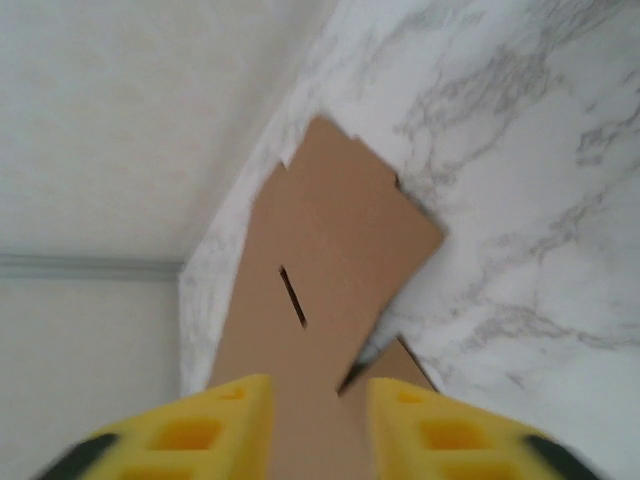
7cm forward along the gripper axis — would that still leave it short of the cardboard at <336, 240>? yes
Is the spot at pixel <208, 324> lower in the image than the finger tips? no
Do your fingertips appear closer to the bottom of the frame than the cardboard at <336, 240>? yes
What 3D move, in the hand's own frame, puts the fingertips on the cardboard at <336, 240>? right: 0.8cm; down: 3.3cm; forward: 16.2cm
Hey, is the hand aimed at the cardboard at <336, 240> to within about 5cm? yes
